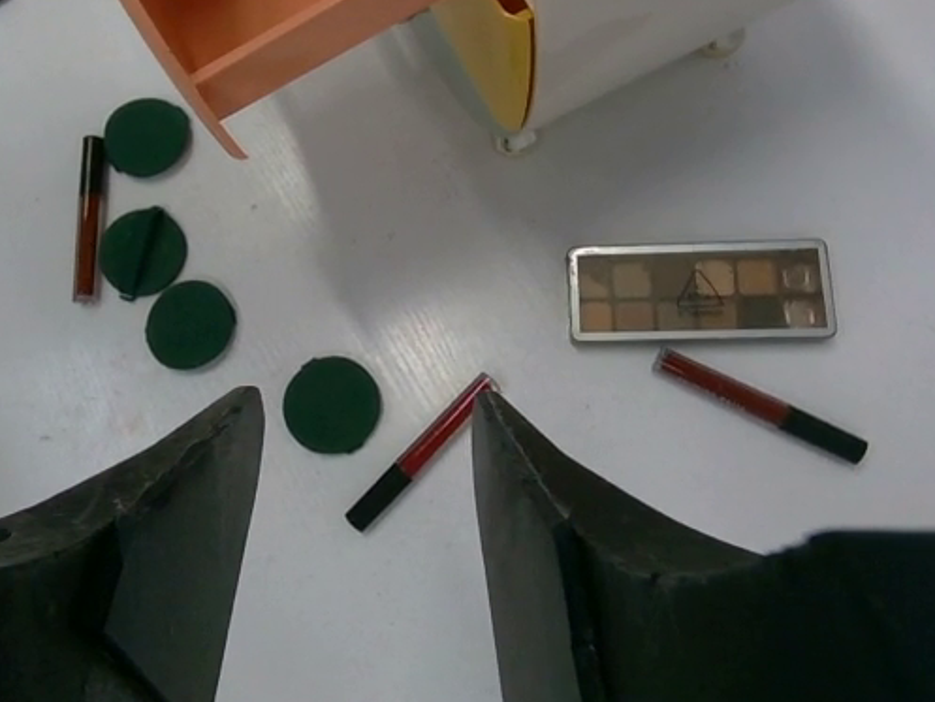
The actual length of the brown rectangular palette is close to 12.9 cm.
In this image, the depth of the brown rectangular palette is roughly 38.3 cm.
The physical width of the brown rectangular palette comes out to 5.0 cm.
